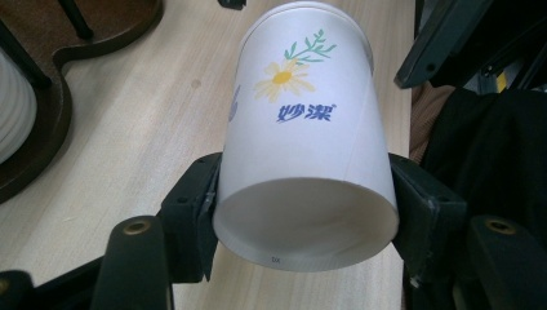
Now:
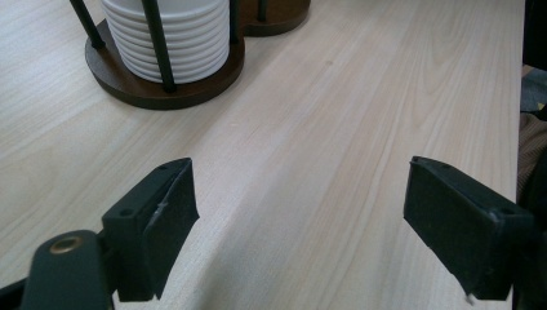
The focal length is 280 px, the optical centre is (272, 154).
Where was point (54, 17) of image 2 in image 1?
out of view
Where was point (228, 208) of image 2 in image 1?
out of view
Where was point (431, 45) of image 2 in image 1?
hidden
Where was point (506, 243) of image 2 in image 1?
on the gripper
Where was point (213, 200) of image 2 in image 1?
out of view
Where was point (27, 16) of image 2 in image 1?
out of view
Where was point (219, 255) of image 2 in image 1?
out of view
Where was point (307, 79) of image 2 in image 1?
[168, 116]
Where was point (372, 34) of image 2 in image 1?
[249, 25]
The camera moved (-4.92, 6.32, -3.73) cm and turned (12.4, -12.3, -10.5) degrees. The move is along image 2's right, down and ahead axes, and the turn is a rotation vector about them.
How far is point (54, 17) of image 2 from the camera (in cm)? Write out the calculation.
Same point in image 1: out of view, so can't triangulate
Depth by eye ≈ 21.4 cm
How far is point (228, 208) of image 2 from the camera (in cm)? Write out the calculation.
Same point in image 1: out of view, so can't triangulate
Depth by eye ≈ 14.9 cm
